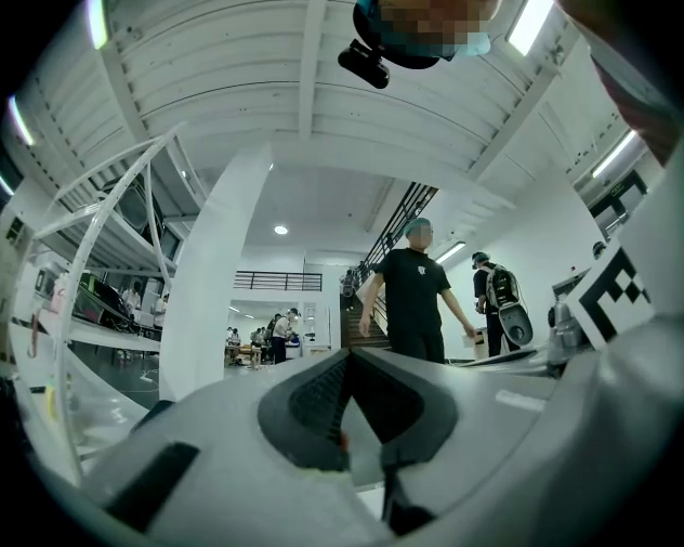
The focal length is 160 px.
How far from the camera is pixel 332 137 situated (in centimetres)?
134.8

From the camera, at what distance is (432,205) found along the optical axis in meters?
2.360

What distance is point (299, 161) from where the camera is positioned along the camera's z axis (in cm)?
134.4

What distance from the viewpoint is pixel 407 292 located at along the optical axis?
1064 millimetres

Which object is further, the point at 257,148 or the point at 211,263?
the point at 257,148

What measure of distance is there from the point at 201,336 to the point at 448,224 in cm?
334.8

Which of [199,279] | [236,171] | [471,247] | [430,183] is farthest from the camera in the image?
[471,247]

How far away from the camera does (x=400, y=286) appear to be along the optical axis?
1.091 metres

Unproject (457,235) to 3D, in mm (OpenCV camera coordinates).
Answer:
(2382, -775, 2921)

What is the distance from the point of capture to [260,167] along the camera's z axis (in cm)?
109.8

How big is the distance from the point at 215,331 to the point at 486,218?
396.2cm

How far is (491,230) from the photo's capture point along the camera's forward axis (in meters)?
2.351

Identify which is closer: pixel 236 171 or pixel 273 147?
pixel 236 171

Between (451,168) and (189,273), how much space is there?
2.666 meters

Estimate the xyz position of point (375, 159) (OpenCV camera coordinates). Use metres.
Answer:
(0.332, -1.142, 1.423)

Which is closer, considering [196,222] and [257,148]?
[196,222]

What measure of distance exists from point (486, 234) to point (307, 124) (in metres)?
3.414

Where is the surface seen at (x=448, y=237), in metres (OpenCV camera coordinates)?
(2.203, -0.732, 2.986)

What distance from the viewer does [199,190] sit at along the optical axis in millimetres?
767

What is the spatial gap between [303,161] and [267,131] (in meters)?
0.550

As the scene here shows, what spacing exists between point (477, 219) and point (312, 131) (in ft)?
10.073

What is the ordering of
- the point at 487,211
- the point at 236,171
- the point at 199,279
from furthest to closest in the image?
the point at 487,211
the point at 236,171
the point at 199,279

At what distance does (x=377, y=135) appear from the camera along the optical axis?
4.416 ft
